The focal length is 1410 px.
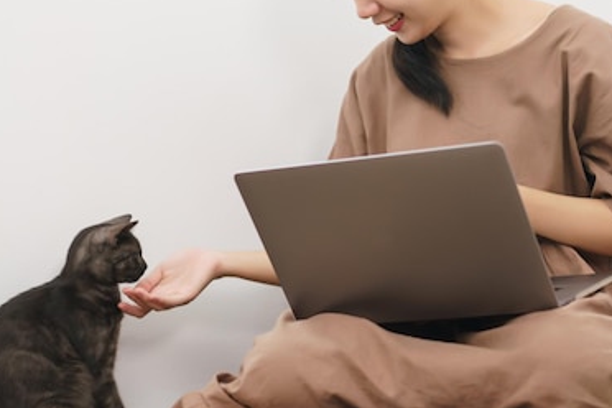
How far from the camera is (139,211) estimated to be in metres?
2.20

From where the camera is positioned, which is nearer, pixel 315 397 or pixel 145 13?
pixel 315 397

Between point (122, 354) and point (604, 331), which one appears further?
point (122, 354)

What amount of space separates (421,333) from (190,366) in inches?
19.0

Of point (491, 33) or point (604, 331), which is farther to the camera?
point (491, 33)

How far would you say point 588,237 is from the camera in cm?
191

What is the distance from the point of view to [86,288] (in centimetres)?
203

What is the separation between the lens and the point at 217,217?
7.48 ft

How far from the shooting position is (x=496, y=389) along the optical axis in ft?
5.61

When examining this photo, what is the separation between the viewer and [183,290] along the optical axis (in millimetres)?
2004

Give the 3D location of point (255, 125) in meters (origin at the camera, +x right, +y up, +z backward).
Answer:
(-0.08, 0.13, -2.33)

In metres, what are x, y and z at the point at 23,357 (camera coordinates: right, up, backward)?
(-0.39, -0.21, -1.98)

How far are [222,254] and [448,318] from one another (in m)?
0.40

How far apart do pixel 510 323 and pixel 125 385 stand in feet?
2.25

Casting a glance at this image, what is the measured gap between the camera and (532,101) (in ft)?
6.50

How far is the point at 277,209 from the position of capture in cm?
177

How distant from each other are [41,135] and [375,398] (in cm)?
68

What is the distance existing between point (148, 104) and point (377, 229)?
0.62 meters

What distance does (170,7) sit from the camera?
7.35ft

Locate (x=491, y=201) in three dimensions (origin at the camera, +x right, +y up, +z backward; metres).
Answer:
(0.22, 0.00, -1.65)

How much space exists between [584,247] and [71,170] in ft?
2.52
